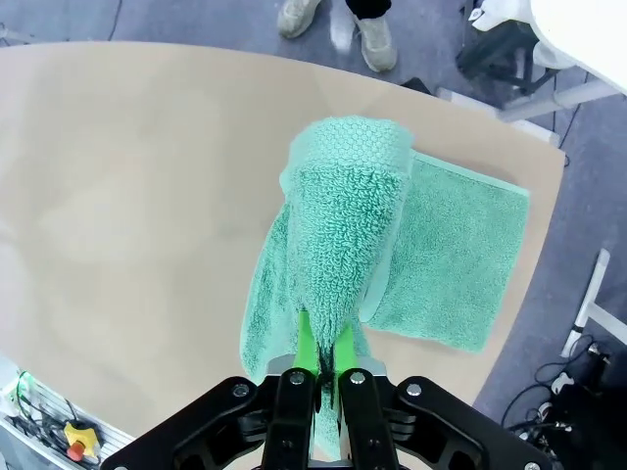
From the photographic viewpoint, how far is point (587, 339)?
123.3 cm

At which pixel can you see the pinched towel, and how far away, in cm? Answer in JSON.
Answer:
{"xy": [338, 225], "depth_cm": 13.3}

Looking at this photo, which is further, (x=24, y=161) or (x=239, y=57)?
(x=24, y=161)

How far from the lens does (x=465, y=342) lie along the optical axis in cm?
35.1

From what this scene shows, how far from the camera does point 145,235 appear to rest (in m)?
0.407

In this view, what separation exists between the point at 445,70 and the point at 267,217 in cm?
106.1

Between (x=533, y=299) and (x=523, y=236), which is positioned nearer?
(x=523, y=236)

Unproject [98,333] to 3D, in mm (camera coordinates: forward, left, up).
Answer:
(448, 321, -133)

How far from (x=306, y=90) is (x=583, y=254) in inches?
55.17

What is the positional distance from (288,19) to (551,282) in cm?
141.8

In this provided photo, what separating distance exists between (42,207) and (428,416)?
22.09 inches

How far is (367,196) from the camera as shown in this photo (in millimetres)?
130

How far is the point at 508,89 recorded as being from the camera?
1085mm

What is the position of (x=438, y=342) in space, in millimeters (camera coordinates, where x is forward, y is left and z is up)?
(358, -133, -106)

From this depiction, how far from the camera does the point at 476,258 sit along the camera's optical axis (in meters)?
0.342

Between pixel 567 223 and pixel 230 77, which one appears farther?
pixel 567 223

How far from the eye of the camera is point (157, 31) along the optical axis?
3.883 feet

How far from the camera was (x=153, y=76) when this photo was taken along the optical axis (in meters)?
0.368
